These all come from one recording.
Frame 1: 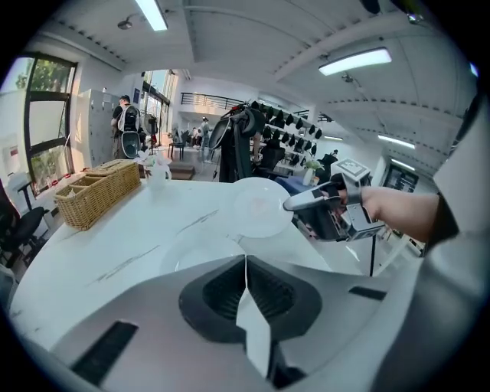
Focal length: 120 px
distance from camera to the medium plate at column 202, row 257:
19 centimetres
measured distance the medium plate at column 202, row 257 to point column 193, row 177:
273 centimetres
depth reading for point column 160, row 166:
32 centimetres
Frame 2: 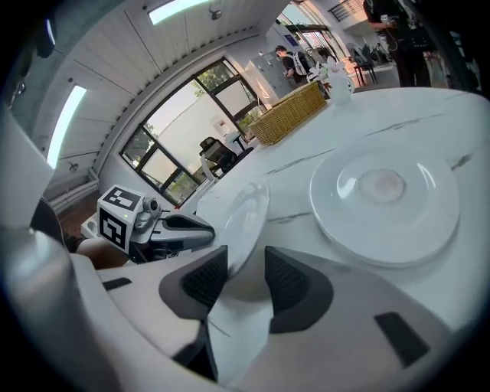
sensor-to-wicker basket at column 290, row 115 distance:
32 centimetres
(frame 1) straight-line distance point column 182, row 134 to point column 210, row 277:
355 centimetres
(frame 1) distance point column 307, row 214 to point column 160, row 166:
44 centimetres
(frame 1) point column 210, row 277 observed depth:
6 centimetres
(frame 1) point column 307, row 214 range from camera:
21 centimetres
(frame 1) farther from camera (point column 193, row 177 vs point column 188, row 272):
point column 193, row 177
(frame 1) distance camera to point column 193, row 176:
262 centimetres
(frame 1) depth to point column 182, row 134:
268 centimetres
